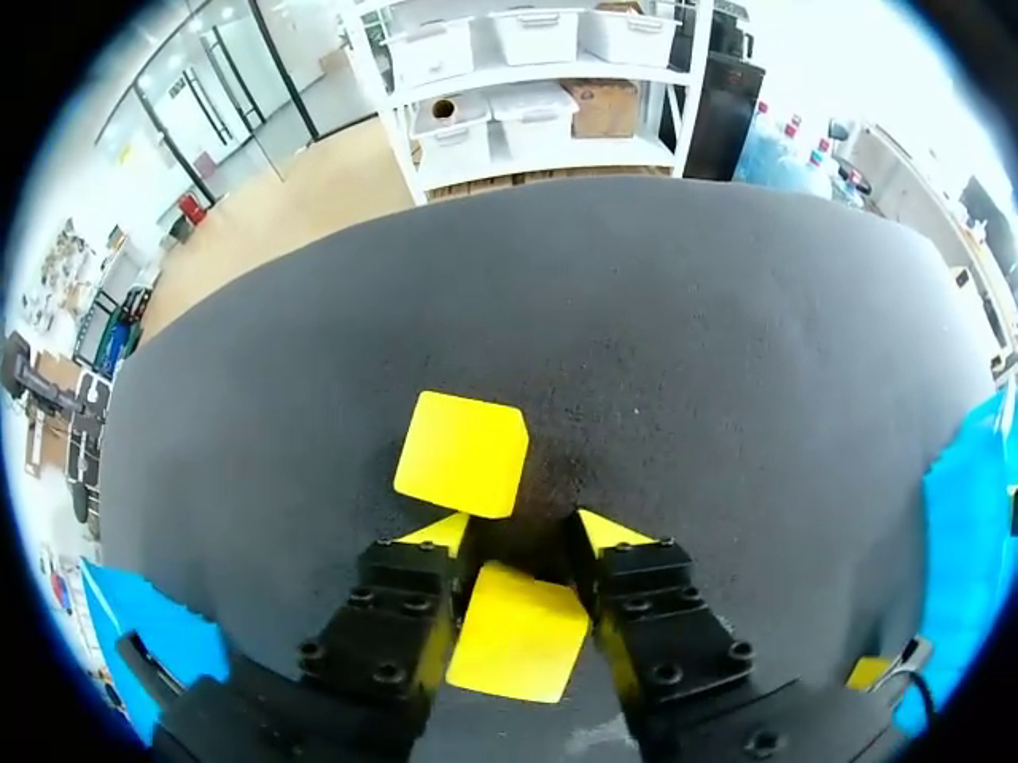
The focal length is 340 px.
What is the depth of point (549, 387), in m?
0.122
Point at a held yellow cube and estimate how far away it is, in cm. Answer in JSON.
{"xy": [512, 631], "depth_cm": 7.6}
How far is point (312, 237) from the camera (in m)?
1.305
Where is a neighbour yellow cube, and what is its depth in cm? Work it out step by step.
Location: (462, 455)
Edge pixels: (450, 508), (477, 400)
Apparent span = √((477 - 450)² + (508 - 400)²) = 111 px
Physical span ≈ 3.0 cm
Distance = focal length · physical span / apparent span = 340 · 3.0 / 111 = 9.2 cm
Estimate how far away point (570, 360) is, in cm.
12.5
